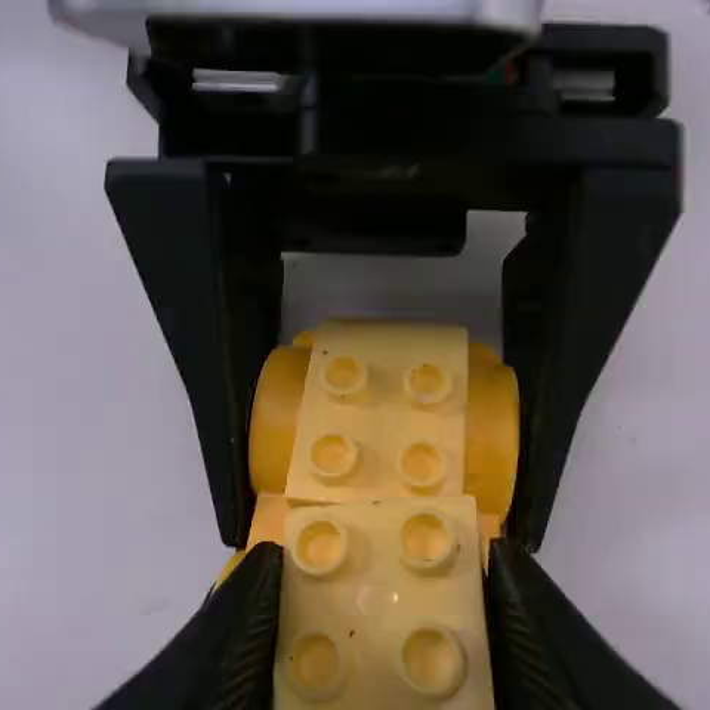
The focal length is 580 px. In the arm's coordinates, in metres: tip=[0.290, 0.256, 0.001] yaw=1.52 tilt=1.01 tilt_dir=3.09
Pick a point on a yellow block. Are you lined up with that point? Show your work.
Yellow block: at (377, 601)
Going straight down, the gripper lands at: (393, 574)
Gap right in the image ~ -0.002 m
Gap up in the image ~ -0.005 m
Image right, in the arm's axes = (cos(yaw), sin(yaw)) = (cos(1.52), sin(1.52)) = (0.051, 0.999)
Image up, in the arm's axes = (-sin(yaw), cos(yaw)) = (-0.999, 0.051)
Move = gap right * image right + gap up * image up = -0.002 * (0.051, 0.999) + (-0.005) * (-0.999, 0.051) = (0.005, -0.002) m
Target = tip + move = (0.290, 0.256) + (0.005, -0.002) = (0.295, 0.254) m
Distance to move = sqrt(0.005**2 + (-0.002)**2) = 0.005 m
Lined up (within 0.02 m)? 0.005 < 0.02, so yes
